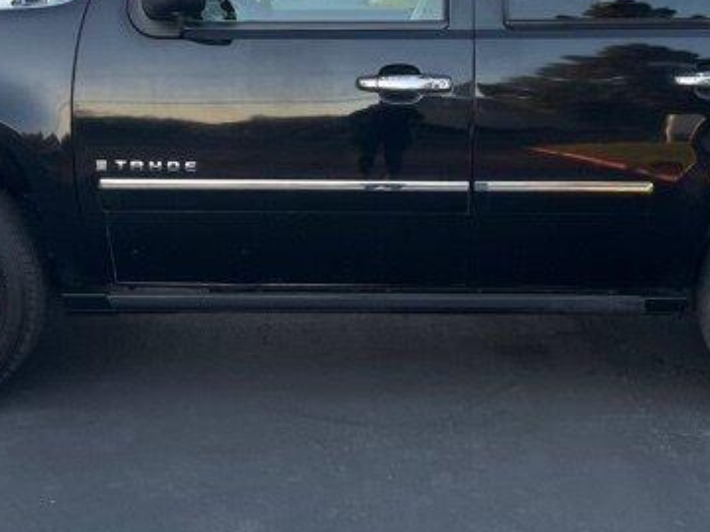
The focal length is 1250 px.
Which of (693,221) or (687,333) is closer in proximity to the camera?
(693,221)

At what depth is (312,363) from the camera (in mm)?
5085

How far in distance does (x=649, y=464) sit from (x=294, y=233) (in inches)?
55.8

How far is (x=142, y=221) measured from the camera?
4.33 meters

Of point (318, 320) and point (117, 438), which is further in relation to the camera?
point (318, 320)

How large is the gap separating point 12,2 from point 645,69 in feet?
7.40

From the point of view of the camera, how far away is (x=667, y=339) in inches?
212

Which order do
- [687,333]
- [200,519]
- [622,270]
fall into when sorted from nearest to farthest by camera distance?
[200,519] < [622,270] < [687,333]

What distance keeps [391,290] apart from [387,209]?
34 centimetres

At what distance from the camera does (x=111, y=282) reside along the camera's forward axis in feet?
14.7

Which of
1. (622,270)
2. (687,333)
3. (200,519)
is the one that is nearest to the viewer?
(200,519)

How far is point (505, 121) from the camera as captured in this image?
419 cm

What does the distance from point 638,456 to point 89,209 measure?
2031mm

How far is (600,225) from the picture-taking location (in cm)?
429

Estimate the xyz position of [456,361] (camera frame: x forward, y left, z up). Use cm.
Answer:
(510, -42, -39)

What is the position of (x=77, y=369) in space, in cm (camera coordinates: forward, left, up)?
(504, 109, -41)

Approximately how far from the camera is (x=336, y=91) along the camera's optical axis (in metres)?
4.18

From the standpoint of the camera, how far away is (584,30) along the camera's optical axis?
166 inches

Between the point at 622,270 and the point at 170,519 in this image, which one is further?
the point at 622,270

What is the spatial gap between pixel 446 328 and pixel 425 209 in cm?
140

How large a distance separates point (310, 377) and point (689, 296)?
1.48m

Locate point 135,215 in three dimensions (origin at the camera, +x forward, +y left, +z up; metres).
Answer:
(4.33, 0.75, 0.18)

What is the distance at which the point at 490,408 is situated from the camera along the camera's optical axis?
4.56 m
